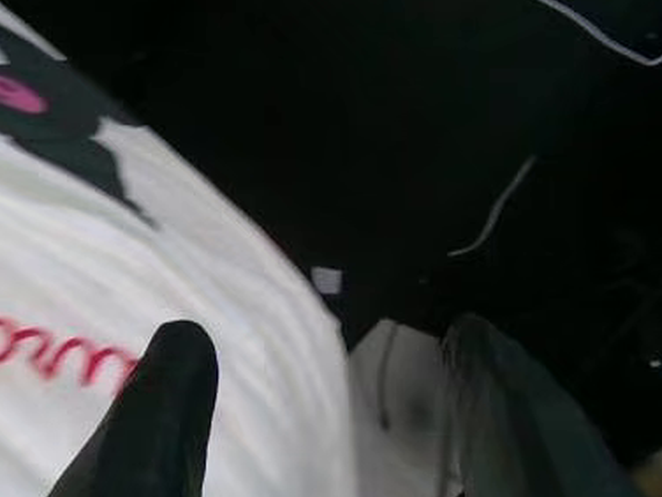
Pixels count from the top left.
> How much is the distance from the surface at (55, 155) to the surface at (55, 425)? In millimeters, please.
150 mm
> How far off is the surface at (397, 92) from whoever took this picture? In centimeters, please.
84.9 cm
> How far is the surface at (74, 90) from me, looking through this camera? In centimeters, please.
41.0 cm
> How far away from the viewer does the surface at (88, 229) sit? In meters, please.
0.307 m
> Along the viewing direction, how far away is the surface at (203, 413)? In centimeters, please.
9.2 cm
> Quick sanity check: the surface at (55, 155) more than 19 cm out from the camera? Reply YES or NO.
YES
